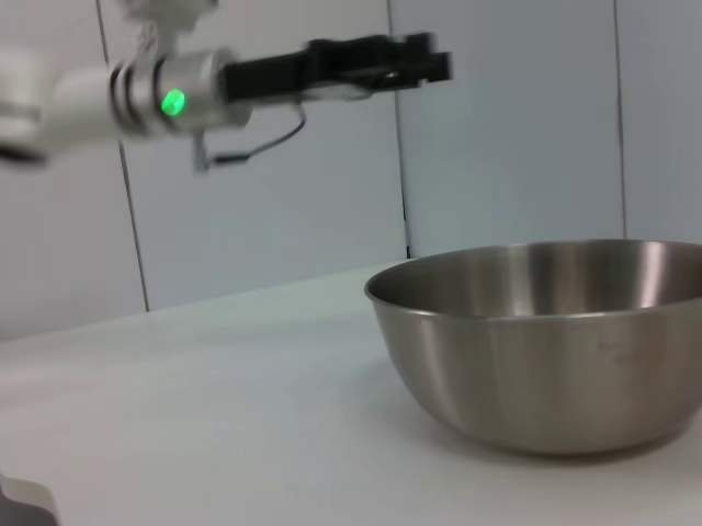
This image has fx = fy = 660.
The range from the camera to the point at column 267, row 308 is thirty-two inches.
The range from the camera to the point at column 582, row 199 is twenty-nine inches.
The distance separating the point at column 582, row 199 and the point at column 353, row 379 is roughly fifteen inches.
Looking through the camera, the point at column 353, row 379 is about twenty inches away.
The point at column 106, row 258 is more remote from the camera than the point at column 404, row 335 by eighteen inches.
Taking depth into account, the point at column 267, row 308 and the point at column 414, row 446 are eighteen inches apart.
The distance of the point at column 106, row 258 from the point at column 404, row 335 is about twenty-three inches.
